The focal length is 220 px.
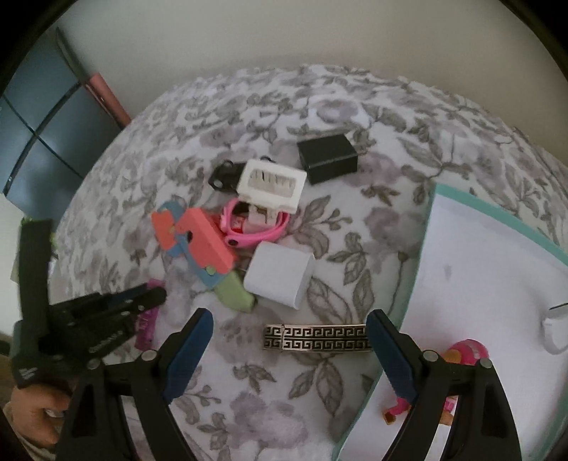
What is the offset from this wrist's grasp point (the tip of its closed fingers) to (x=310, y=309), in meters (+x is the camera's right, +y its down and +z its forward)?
(0.016, 0.010, 0.035)

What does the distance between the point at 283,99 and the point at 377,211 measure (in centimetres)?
25.3

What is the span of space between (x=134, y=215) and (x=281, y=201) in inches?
9.81

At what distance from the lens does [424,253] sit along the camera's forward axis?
15.5cm

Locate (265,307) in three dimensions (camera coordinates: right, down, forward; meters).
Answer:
(-0.019, 0.047, 0.172)

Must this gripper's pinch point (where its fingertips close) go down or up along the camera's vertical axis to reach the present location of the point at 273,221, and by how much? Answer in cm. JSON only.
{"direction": "up", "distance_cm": 6.0}

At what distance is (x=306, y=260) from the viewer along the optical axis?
153mm

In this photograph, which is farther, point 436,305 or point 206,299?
point 206,299

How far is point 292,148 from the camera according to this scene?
9.34 inches

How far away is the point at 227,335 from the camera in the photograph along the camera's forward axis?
17.0 centimetres

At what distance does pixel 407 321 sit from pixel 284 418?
12.0cm

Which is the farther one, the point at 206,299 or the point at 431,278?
the point at 206,299

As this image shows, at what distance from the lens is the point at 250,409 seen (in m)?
0.140

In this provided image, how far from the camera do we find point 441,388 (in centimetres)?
4.9

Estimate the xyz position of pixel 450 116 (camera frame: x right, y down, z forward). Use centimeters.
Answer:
(24.0, -19.8, 20.9)

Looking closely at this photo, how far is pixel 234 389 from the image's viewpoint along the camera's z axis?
0.491 feet

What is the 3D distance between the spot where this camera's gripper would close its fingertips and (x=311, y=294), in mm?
43

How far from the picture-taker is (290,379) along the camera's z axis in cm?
14.5

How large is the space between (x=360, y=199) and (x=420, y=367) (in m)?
0.157

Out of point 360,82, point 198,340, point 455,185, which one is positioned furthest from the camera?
point 360,82

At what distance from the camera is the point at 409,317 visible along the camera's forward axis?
14.0 centimetres

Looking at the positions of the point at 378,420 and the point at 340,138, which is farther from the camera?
the point at 340,138

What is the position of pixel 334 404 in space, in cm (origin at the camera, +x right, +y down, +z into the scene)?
(3.4, 11.5, 13.0)

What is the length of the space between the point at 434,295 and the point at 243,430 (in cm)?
19.0

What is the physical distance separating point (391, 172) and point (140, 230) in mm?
318

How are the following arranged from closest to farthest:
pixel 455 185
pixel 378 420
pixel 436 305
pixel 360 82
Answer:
pixel 378 420 → pixel 436 305 → pixel 455 185 → pixel 360 82

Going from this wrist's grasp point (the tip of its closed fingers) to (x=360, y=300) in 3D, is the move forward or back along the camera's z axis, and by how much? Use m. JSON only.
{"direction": "forward", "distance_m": 0.028}
